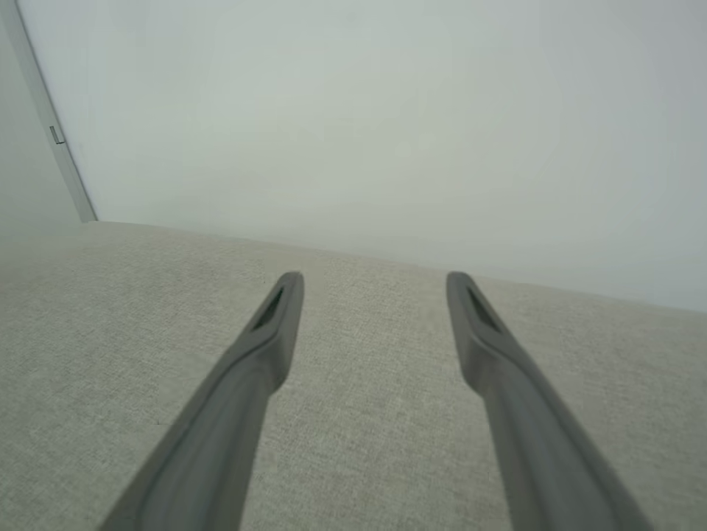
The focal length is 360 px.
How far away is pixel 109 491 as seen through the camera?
175 mm

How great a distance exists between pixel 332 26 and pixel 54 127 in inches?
25.53

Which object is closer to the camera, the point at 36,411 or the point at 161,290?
the point at 36,411

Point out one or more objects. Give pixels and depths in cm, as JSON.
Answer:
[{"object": "plain wall", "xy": [415, 110], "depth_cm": 46.7}]

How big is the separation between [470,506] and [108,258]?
1.428 ft

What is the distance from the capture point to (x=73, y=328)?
0.290 metres

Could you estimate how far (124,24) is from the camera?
58.2 cm

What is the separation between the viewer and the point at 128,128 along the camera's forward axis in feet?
2.248

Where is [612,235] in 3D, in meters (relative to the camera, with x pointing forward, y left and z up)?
(0.435, -0.327, 0.038)

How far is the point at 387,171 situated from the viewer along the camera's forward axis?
51.8cm

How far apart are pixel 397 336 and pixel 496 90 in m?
0.335

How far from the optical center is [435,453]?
7.22 inches

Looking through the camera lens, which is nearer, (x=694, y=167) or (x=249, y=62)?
(x=694, y=167)

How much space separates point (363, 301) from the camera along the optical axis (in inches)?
12.34

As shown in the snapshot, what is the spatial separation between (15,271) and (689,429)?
601 mm

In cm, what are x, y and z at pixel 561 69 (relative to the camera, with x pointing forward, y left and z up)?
(38.5, -23.3, 22.0)

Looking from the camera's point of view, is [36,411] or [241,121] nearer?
[36,411]

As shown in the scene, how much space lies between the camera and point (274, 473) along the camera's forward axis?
17.9 cm
